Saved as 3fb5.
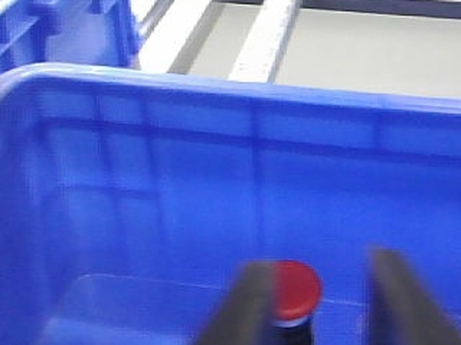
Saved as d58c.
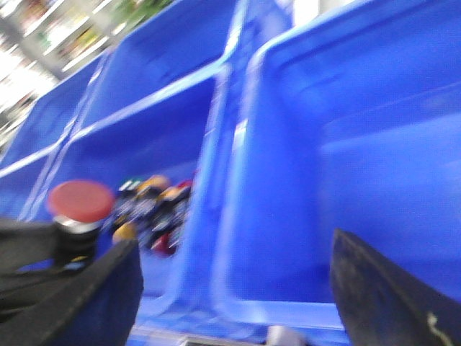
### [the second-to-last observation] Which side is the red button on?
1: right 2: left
1

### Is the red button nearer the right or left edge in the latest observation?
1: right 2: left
2

